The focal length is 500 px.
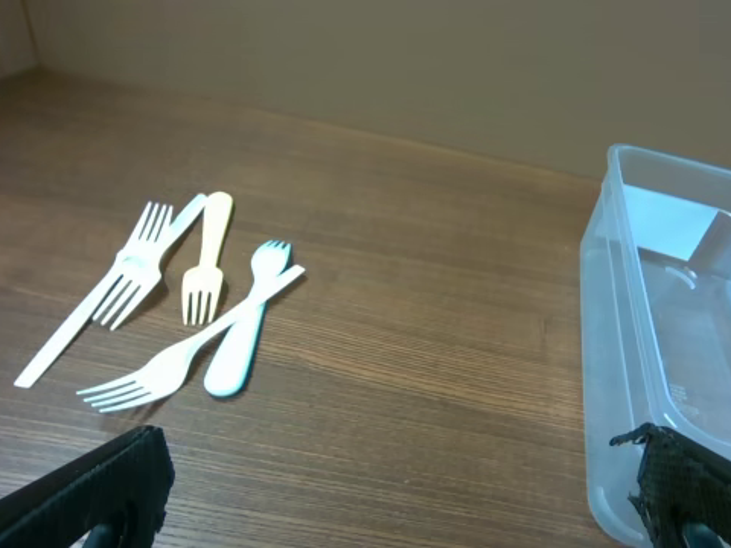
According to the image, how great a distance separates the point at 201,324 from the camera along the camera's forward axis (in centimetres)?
33.2

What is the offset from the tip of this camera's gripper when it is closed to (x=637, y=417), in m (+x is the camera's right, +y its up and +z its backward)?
(0.113, -0.030, -0.113)

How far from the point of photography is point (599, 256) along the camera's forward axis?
1.181ft

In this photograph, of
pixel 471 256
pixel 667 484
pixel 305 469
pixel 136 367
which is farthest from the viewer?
pixel 471 256

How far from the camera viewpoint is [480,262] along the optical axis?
0.421 metres

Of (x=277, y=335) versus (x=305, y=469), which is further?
(x=277, y=335)

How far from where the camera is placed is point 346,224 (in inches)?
17.48

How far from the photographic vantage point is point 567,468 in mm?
272

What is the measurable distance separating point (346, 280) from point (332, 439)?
137 mm

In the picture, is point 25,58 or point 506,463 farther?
point 25,58

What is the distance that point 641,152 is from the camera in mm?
399

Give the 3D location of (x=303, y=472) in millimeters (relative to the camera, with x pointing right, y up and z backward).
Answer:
(-31, -103, -258)

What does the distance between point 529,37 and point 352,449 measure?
1.512 feet

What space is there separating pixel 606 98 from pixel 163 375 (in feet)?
1.693

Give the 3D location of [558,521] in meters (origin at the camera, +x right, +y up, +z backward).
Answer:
(0.100, -0.128, -0.247)

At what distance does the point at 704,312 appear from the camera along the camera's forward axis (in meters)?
0.395

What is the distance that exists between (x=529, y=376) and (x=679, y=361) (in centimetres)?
12.6

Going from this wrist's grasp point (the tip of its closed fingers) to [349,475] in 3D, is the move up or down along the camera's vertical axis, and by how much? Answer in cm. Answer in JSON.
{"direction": "down", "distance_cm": 7.1}

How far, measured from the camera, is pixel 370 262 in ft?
1.328

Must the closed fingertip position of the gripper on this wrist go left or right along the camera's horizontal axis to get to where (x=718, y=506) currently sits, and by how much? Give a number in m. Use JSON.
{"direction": "right", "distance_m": 0.045}

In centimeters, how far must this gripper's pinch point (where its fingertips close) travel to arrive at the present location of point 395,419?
20.0

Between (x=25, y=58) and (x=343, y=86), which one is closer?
(x=343, y=86)

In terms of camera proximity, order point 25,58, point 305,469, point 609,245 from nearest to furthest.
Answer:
point 305,469 < point 609,245 < point 25,58

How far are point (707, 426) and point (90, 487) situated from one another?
35.3 cm

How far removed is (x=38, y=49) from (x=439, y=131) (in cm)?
51.7

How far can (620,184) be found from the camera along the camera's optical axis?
0.349m

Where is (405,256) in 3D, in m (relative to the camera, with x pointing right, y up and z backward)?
(0.035, 0.015, -0.416)
